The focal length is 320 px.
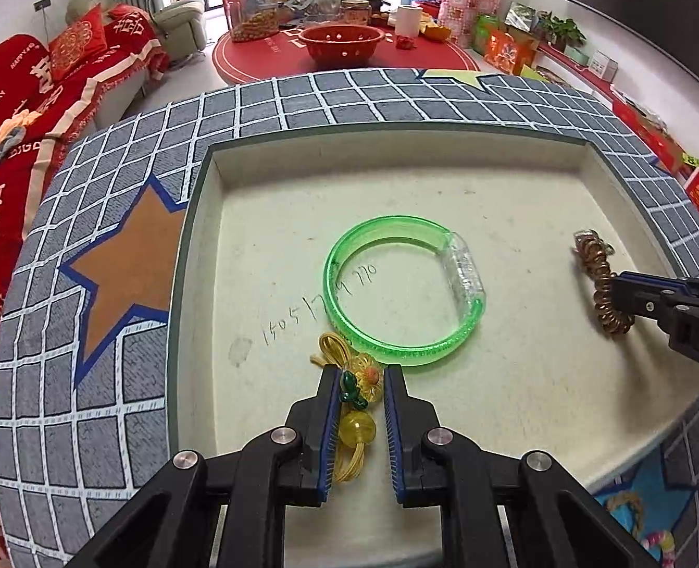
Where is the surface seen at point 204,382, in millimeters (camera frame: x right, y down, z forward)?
(-63, 42, 124)

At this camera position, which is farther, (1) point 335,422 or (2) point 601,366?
(2) point 601,366

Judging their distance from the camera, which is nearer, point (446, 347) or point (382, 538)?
point (382, 538)

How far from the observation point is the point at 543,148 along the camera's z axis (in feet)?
0.639

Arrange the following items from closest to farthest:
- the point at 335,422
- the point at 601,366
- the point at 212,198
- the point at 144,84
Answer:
the point at 335,422 < the point at 601,366 < the point at 212,198 < the point at 144,84

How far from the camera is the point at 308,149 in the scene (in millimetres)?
181

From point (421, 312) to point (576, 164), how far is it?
0.201 m

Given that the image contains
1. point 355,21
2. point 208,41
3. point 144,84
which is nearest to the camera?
point 355,21

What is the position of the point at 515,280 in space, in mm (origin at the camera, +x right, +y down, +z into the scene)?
(89, -2, 157)

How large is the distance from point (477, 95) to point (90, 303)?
0.386 meters

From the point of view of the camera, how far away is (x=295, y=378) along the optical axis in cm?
13.2

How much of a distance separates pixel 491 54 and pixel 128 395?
98.94 inches

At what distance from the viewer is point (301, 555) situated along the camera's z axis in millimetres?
92

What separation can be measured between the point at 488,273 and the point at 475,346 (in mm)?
43

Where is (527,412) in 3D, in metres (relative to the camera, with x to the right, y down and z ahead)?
(0.080, 0.058, 0.121)

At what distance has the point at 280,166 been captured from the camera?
0.186 m

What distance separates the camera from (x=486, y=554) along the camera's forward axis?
37 mm

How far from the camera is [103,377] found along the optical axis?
0.130 metres

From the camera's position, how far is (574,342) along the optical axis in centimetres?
13.8

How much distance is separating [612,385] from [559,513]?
130mm

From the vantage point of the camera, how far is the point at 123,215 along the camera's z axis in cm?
18.8

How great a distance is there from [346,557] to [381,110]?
30.2 cm

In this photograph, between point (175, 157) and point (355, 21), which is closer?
point (175, 157)
